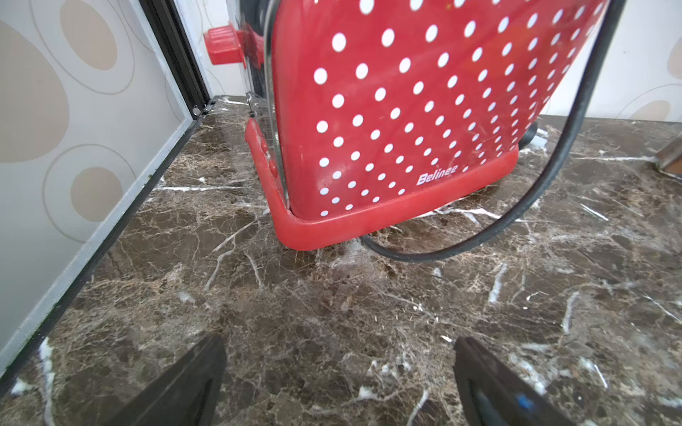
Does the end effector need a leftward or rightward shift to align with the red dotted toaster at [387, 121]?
Right, no doubt.
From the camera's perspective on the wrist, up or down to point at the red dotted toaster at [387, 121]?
Up, in its own frame.
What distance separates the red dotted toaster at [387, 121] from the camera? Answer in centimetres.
Its depth is about 14.1 cm.
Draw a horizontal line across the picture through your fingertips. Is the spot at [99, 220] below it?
No.
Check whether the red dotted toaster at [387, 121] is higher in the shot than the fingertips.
Yes.
